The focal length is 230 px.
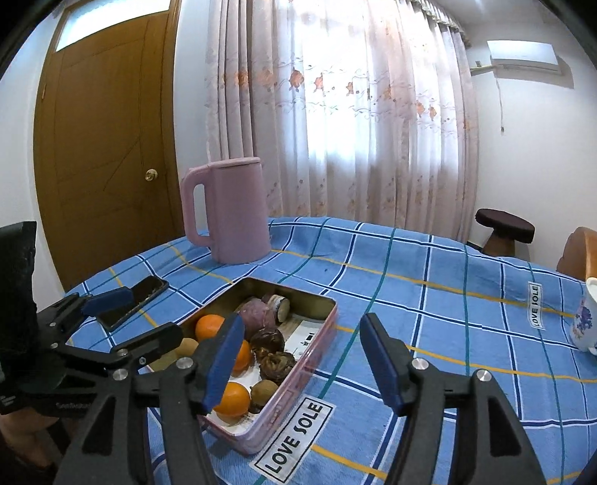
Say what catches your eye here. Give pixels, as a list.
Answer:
- dark stool [505, 224]

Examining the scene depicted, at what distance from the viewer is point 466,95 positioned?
1.470 m

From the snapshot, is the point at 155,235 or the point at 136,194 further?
the point at 155,235

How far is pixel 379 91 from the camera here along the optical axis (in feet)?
3.821

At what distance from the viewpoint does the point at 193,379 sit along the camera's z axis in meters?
0.067

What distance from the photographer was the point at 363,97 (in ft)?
3.811

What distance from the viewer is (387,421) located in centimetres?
15.8

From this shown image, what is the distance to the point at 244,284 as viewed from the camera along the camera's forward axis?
33.7 centimetres

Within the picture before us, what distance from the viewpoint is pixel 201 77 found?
79.9cm

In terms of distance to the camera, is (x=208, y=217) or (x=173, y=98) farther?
(x=173, y=98)

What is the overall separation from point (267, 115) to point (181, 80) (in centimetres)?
47.9

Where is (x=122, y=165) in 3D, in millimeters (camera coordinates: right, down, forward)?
(-801, -364, 799)

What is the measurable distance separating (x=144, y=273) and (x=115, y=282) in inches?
2.90

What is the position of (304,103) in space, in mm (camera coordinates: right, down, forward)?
(28, -687, 1010)

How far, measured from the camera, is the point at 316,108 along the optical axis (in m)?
1.082

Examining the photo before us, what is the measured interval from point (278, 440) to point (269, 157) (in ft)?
3.557

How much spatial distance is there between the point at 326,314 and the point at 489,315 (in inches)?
10.39

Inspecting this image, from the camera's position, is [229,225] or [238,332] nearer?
[238,332]
